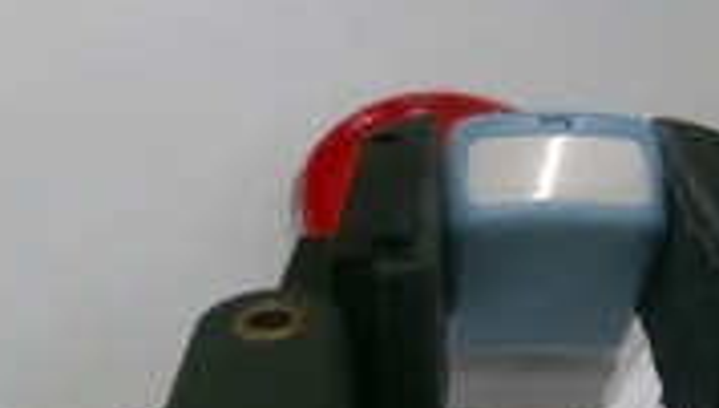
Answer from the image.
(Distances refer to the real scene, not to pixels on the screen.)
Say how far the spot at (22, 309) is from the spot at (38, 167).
4.9 cm.

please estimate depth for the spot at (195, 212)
24.5 cm.

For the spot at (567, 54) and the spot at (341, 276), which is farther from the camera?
The spot at (567, 54).

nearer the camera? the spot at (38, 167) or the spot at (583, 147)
The spot at (583, 147).

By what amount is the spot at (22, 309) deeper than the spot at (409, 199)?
13.3 cm.

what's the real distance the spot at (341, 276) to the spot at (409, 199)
1.3 cm.

